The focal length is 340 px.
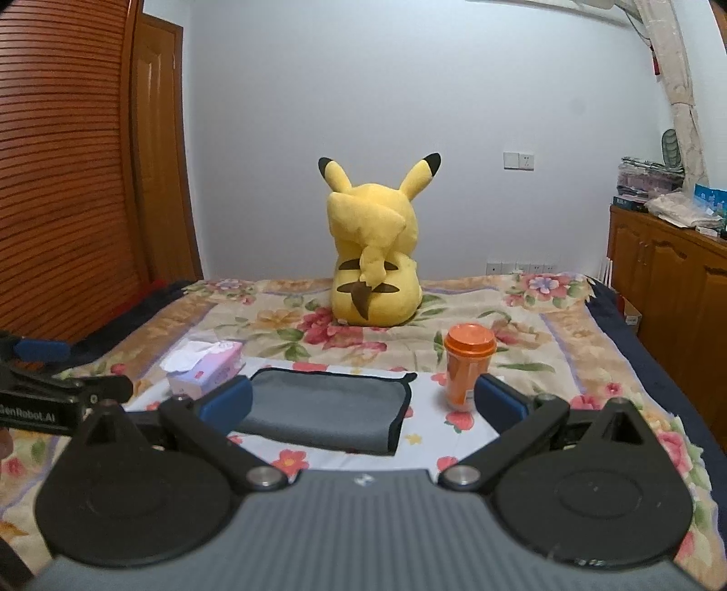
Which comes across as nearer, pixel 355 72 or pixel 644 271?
pixel 644 271

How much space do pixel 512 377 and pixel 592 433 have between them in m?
0.622

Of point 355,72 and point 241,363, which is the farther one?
point 355,72

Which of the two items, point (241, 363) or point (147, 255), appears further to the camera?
point (147, 255)

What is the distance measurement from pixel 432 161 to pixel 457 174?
886 mm

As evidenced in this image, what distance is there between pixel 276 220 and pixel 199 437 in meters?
2.001

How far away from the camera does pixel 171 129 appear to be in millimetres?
1650

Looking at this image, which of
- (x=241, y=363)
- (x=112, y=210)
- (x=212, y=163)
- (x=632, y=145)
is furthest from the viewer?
(x=212, y=163)

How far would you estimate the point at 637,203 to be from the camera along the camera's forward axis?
1256 mm

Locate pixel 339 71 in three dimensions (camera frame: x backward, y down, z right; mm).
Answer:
(-1541, -1253, -146)

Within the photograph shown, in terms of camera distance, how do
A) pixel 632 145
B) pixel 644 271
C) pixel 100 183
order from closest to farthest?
pixel 100 183 → pixel 644 271 → pixel 632 145

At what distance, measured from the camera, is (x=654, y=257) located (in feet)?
3.710

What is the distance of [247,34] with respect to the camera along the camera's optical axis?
149.6 cm

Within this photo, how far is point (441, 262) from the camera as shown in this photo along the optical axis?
73.43 inches

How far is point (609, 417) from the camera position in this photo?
0.224 feet

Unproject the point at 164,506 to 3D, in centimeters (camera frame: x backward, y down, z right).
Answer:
(-4.1, 3.5, -3.4)

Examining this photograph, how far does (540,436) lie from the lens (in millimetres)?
68

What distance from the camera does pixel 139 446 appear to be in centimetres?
5.6

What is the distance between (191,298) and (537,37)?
83.85 inches

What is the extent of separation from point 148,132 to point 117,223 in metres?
1.033

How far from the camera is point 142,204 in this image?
956 millimetres

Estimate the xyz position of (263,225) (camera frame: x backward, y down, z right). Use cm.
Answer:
(-196.3, -45.1, -62.6)
